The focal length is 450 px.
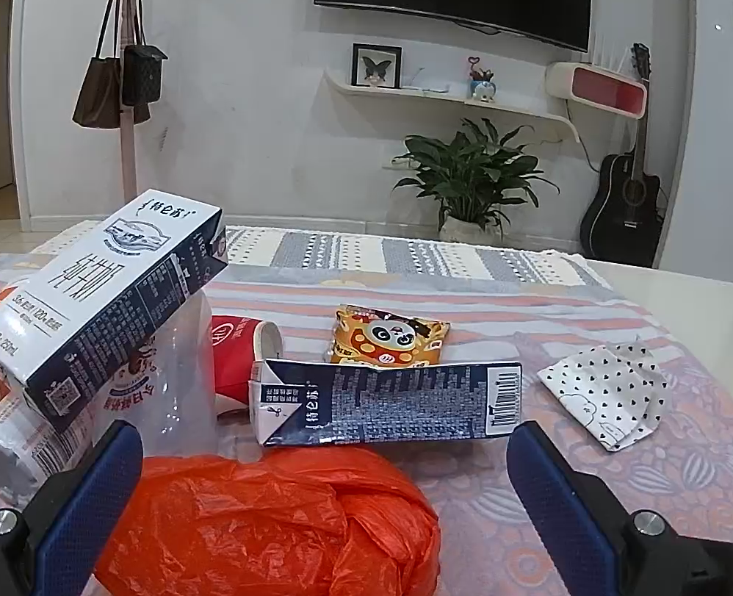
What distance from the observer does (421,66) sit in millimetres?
1553

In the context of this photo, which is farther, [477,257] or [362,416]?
[477,257]

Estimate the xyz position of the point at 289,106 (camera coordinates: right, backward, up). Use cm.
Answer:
(-27.9, -158.6, 72.2)

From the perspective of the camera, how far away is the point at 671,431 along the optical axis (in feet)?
0.851

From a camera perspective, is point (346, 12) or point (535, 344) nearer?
point (535, 344)

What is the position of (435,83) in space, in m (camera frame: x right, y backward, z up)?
(0.274, -1.584, 0.817)

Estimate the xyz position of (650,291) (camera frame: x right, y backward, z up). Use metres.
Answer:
(0.384, -0.524, 0.010)

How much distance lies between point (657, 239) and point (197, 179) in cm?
203.9

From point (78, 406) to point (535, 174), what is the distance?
189.6 cm

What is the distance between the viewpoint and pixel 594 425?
25.9cm

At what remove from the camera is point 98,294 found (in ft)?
0.551

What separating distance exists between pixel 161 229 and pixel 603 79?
6.105 feet

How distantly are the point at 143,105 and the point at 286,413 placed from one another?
5.263ft

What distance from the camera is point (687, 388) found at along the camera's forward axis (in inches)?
12.07

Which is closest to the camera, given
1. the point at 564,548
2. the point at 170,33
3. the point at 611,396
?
the point at 564,548

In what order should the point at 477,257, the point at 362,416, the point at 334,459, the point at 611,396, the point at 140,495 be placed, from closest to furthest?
the point at 140,495 < the point at 334,459 < the point at 362,416 < the point at 611,396 < the point at 477,257

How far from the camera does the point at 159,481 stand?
0.120m

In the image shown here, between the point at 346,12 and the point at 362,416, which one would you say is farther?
the point at 346,12

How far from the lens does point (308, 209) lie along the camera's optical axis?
5.790 ft

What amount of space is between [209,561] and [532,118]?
1893mm

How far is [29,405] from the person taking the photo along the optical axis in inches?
5.84

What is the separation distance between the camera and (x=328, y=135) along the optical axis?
1.646 metres

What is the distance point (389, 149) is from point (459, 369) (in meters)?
1.592
